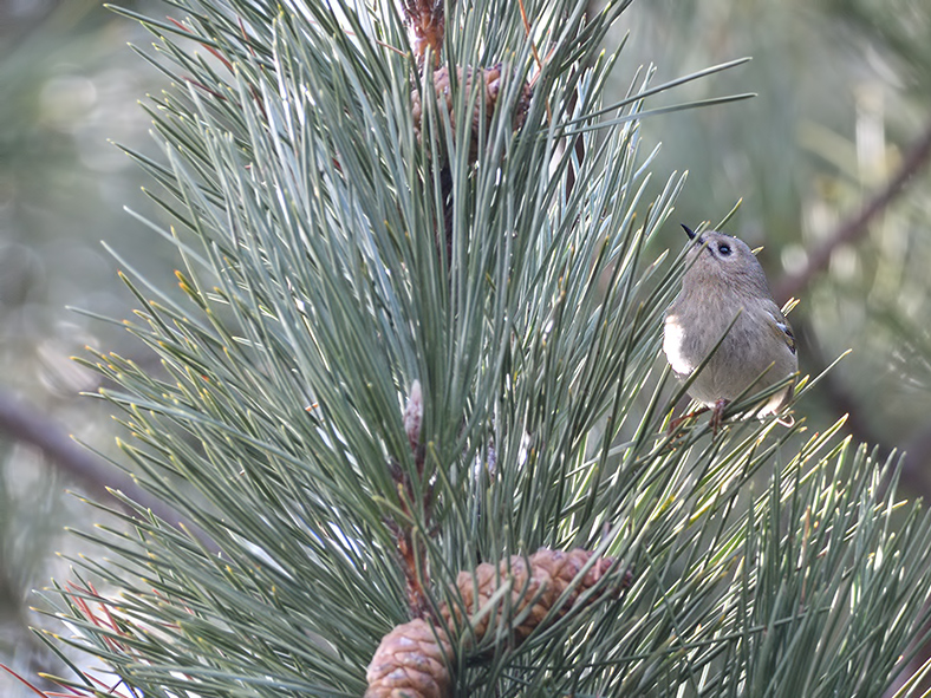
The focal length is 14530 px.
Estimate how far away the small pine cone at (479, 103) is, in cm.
492.6
